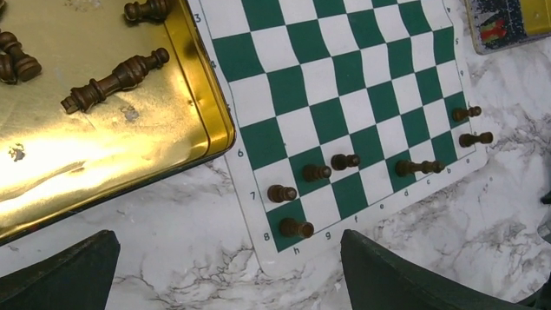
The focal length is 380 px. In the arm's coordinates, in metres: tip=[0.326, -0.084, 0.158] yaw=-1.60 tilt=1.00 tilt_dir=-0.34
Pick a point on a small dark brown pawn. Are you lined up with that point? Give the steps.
Small dark brown pawn: pixel (292, 229)
Going straight down, the gripper lands at: (148, 227)
Offset right in the image: about 0.115 m
Offset up in the image: about -0.003 m
Image right, in the arm's axes = (cos(yaw), sin(yaw)) = (cos(-1.60), sin(-1.60)) = (-0.029, -1.000)
Image up, in the arm's axes = (-sin(yaw), cos(yaw)) = (1.000, -0.029)
Move = offset right * image right + offset up * image up = 0.115 * (-0.029, -1.000) + (-0.003) * (1.000, -0.029) = (-0.006, -0.115) m
New position = tip + move = (0.326, -0.084) + (-0.006, -0.115) = (0.320, -0.199) m
Length of the move = sqrt((-0.006)^2 + (-0.115)^2) = 0.115 m
Lined up (within 0.02 m)? 0.115 >= 0.02, so no
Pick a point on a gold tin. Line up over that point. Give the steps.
Gold tin: pixel (14, 162)
Going straight down, the gripper lands at: (148, 227)
Offset right in the image: about -0.086 m
Offset up in the image: about 0.042 m
Image right, in the arm's axes = (cos(yaw), sin(yaw)) = (cos(-1.60), sin(-1.60)) = (-0.029, -1.000)
Image up, in the arm's axes = (-sin(yaw), cos(yaw)) = (1.000, -0.029)
Move = offset right * image right + offset up * image up = -0.086 * (-0.029, -1.000) + 0.042 * (1.000, -0.029) = (0.044, 0.085) m
New position = tip + move = (0.326, -0.084) + (0.044, 0.085) = (0.370, 0.001) m
Length of the move = sqrt(0.044^2 + 0.085^2) = 0.096 m
Lined up already (within 0.02 m)? 0.096 >= 0.02, so no
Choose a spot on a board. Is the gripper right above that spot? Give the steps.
Board: pixel (333, 51)
Going straight down, the gripper lands at: (148, 227)
Offset right in the image: about 0.166 m
Offset up in the image: about 0.162 m
Image right, in the arm's axes = (cos(yaw), sin(yaw)) = (cos(-1.60), sin(-1.60)) = (-0.029, -1.000)
Image up, in the arm's axes = (-sin(yaw), cos(yaw)) = (1.000, -0.029)
Move = offset right * image right + offset up * image up = 0.166 * (-0.029, -1.000) + 0.162 * (1.000, -0.029) = (0.157, -0.171) m
New position = tip + move = (0.326, -0.084) + (0.157, -0.171) = (0.483, -0.255) m
Length of the move = sqrt(0.157^2 + (-0.171)^2) = 0.232 m
Lined up (within 0.02 m)? 0.232 >= 0.02, so no
